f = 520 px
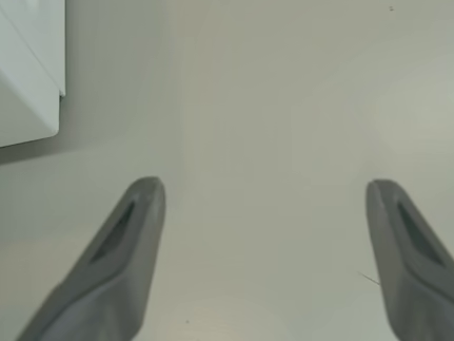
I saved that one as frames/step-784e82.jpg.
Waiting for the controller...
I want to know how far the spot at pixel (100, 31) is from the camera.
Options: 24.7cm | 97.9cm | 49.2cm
49.2cm
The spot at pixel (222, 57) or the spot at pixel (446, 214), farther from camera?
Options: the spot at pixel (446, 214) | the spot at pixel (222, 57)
the spot at pixel (222, 57)
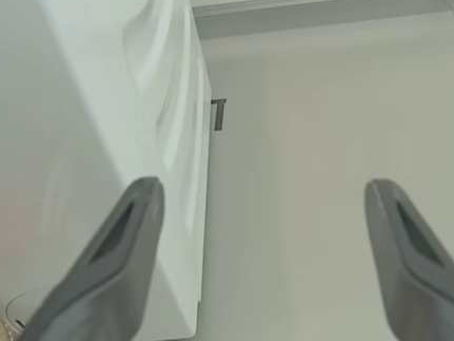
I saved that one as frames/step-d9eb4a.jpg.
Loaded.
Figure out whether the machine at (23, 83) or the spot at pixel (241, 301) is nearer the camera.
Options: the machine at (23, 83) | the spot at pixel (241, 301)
the machine at (23, 83)
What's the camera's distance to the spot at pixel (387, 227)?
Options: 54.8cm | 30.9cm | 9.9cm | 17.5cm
9.9cm
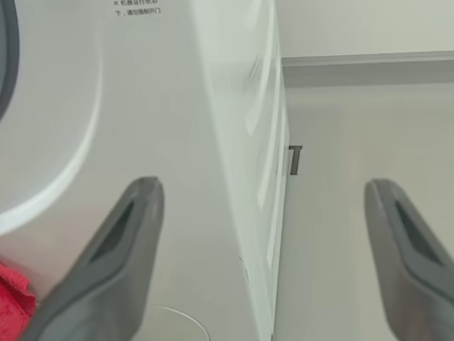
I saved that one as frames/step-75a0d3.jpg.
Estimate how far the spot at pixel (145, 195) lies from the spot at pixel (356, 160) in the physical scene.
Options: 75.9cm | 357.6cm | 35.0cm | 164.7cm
75.9cm
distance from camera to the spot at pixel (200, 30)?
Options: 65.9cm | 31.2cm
31.2cm
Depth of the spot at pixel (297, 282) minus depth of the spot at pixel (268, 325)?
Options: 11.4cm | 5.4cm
11.4cm
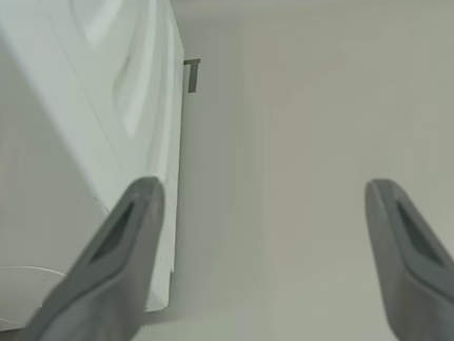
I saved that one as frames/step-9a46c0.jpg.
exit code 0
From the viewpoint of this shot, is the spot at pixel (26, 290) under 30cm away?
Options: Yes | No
No
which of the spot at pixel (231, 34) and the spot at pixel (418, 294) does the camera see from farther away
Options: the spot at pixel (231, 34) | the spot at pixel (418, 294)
the spot at pixel (231, 34)
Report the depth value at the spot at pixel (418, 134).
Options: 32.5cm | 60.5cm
60.5cm
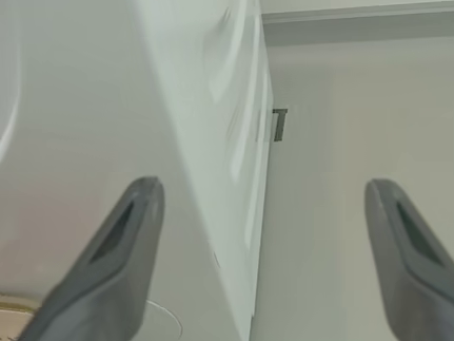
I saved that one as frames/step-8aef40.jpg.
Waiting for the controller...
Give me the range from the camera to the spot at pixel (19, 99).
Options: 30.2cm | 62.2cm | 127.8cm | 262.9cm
30.2cm
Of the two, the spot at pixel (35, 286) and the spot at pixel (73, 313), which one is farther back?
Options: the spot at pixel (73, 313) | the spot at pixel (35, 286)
the spot at pixel (35, 286)
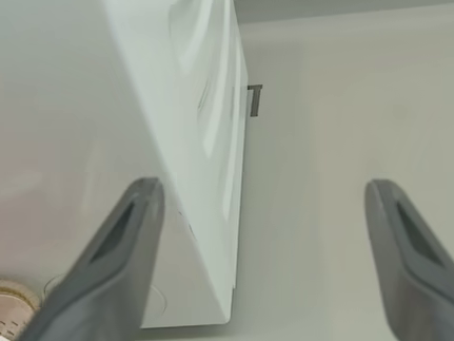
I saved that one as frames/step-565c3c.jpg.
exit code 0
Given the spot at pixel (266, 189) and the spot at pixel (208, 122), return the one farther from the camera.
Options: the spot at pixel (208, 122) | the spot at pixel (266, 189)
the spot at pixel (266, 189)
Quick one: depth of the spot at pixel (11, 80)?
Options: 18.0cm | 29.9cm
29.9cm
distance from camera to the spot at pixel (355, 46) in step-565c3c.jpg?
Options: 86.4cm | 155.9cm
86.4cm
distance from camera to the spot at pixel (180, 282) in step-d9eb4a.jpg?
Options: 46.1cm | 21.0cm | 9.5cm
46.1cm
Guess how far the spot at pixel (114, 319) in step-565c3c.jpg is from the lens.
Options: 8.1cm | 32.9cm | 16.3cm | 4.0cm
8.1cm
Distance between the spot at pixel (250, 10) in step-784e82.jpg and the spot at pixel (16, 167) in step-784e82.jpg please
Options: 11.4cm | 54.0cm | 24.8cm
24.8cm
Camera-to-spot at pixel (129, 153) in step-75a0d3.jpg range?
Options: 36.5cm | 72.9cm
36.5cm
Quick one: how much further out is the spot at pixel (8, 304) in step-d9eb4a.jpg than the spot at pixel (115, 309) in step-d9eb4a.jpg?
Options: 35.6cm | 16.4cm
35.6cm
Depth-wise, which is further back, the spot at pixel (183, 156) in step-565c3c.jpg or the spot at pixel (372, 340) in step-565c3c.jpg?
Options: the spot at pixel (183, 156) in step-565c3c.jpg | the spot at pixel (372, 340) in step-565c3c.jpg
the spot at pixel (372, 340) in step-565c3c.jpg
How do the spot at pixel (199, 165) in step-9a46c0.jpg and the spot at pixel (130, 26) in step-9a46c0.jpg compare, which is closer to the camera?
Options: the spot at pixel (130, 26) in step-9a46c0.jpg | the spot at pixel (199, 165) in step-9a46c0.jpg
the spot at pixel (130, 26) in step-9a46c0.jpg
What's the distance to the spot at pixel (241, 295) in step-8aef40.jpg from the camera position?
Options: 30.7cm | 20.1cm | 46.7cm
46.7cm
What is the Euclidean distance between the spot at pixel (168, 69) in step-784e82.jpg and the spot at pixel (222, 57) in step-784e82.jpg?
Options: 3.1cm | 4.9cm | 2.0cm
4.9cm
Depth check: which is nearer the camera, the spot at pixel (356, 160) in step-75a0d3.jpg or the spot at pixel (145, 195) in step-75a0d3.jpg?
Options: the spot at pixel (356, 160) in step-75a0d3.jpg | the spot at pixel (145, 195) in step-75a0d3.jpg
the spot at pixel (145, 195) in step-75a0d3.jpg
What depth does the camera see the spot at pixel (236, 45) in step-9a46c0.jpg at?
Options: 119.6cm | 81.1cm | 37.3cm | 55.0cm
81.1cm
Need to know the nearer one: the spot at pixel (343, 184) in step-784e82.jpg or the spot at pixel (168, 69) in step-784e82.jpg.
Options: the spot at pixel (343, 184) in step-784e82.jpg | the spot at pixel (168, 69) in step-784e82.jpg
the spot at pixel (343, 184) in step-784e82.jpg
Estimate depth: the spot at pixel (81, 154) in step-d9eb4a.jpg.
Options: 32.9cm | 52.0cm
32.9cm
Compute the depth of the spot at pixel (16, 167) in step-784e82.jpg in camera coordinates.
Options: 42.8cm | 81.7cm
42.8cm
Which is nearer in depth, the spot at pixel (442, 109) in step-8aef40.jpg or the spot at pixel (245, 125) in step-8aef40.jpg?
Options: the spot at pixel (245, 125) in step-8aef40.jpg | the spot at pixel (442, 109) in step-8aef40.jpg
the spot at pixel (245, 125) in step-8aef40.jpg
